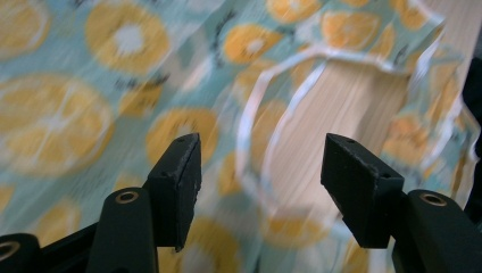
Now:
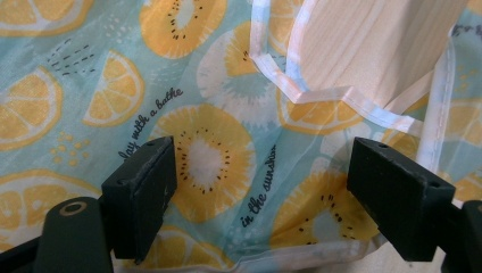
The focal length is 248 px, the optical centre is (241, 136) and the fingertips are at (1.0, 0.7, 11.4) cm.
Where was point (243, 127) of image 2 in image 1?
[232, 237]
